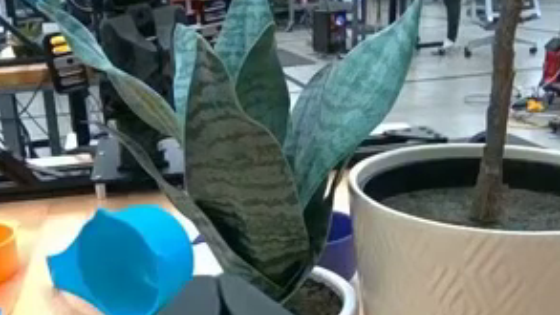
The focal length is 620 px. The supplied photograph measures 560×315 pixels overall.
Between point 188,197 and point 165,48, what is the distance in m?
0.28

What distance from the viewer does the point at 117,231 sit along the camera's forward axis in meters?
0.45

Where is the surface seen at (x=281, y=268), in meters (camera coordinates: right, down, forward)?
(0.000, 0.057, 0.320)

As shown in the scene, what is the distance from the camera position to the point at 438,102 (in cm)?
474.0

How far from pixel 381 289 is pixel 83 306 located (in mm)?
273

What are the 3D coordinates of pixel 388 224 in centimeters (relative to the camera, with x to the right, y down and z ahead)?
(4.7, 3.1, 28.9)

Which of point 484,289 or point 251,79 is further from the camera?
point 251,79

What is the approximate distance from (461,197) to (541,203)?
39 mm

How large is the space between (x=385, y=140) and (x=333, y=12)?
451.4cm

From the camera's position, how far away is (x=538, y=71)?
16.997 feet

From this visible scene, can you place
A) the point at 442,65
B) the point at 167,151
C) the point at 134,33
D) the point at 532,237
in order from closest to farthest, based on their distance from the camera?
the point at 532,237
the point at 134,33
the point at 167,151
the point at 442,65

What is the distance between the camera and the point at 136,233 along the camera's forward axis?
0.45 m

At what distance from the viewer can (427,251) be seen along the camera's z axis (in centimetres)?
27.9

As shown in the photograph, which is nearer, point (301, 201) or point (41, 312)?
point (301, 201)

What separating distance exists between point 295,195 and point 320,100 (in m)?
0.05

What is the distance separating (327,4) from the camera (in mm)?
5243

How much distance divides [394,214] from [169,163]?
1.555ft

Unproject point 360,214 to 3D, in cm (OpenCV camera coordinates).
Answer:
(3.7, 2.8, 30.9)

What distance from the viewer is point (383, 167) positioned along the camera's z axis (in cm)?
37.2

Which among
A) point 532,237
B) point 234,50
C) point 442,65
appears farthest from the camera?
point 442,65

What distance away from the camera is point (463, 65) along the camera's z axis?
5813 millimetres

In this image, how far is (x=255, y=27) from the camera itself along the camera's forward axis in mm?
343

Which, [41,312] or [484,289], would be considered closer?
[484,289]
